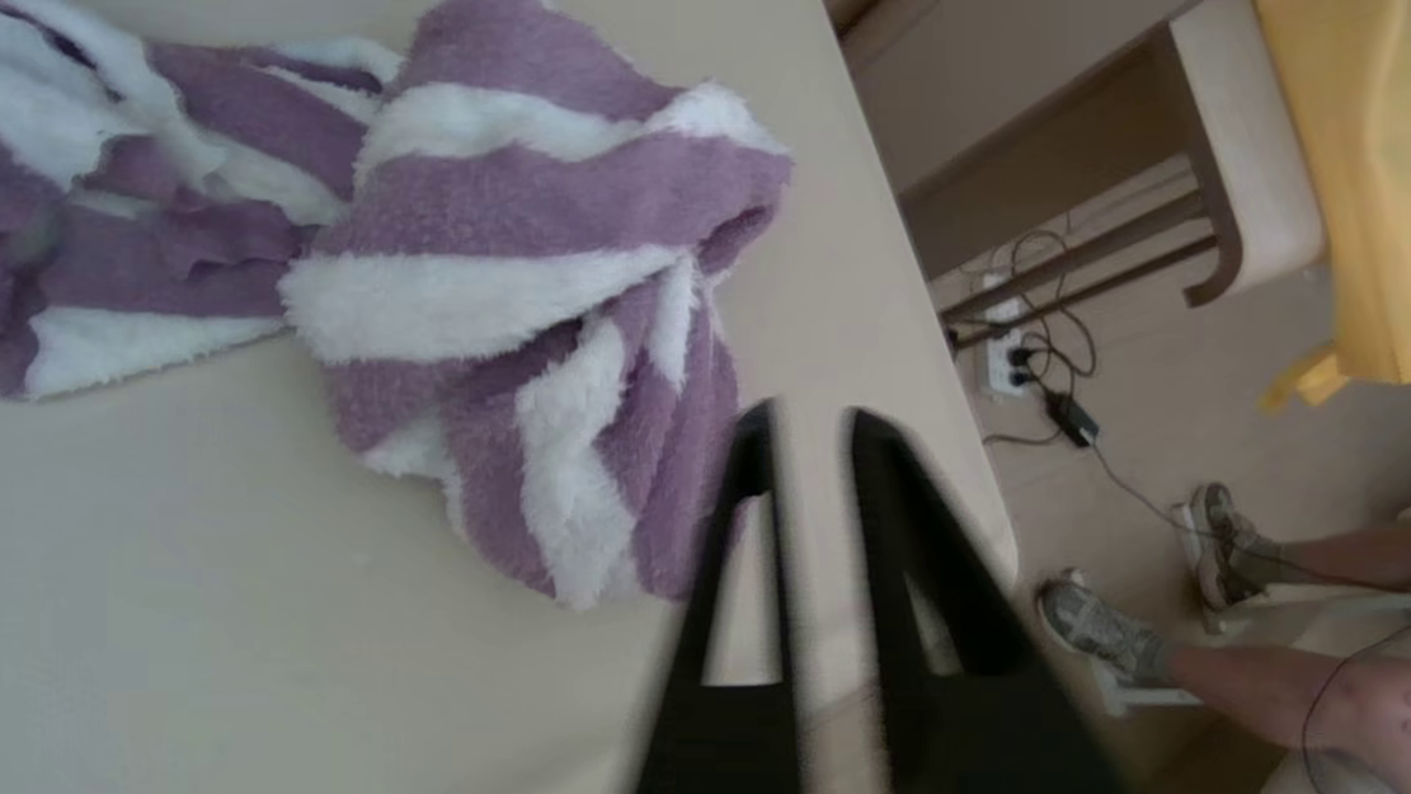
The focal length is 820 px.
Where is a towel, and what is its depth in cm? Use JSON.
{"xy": [499, 296], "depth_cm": 18.2}
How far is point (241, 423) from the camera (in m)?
0.217
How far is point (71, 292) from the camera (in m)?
0.199
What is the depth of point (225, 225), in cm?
21.4
